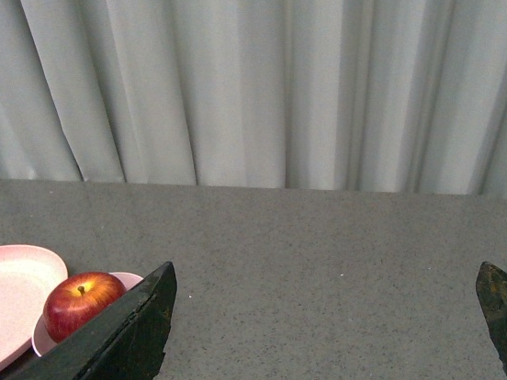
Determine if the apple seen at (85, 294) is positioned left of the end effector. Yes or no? Yes
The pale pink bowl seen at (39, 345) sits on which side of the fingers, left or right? left
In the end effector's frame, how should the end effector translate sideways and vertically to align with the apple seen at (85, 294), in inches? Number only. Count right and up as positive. -8.4, -8.1
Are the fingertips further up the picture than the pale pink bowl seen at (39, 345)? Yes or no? Yes
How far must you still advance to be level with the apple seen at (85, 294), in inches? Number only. 7.3
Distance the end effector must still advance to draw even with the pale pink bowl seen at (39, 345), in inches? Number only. 6.5
